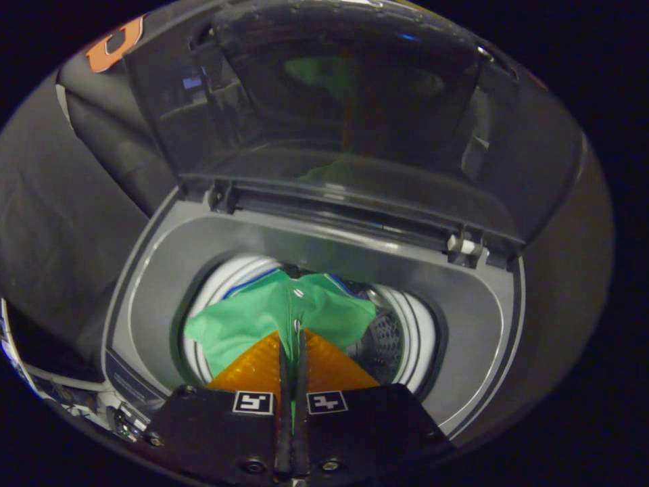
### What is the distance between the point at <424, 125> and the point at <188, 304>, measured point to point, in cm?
27.7 cm.

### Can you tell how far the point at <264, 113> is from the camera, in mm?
130 mm.

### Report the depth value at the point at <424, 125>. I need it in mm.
116 mm.

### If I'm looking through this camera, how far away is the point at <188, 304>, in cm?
18.4 cm.

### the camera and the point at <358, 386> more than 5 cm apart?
Yes.

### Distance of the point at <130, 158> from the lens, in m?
0.486 m.

